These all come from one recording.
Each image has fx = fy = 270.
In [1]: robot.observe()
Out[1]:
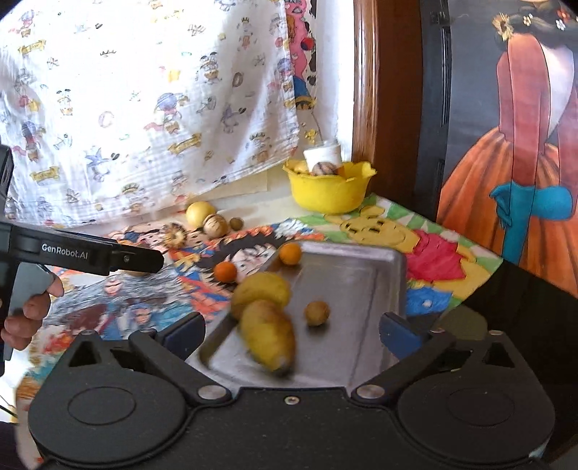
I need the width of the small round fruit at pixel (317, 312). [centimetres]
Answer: Looks like 3.0 centimetres.
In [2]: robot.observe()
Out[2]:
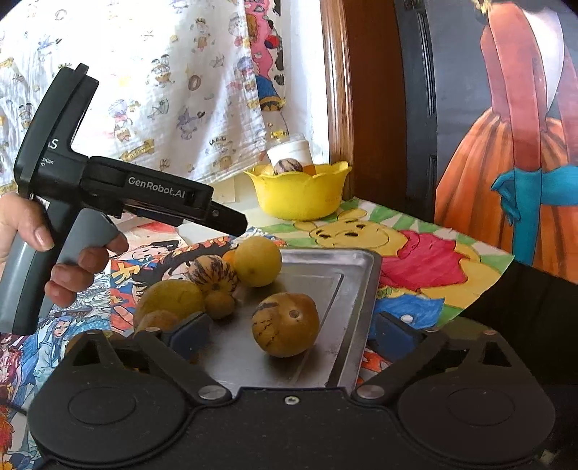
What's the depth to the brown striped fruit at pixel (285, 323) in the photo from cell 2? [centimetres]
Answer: It's about 18.3 centimetres away.
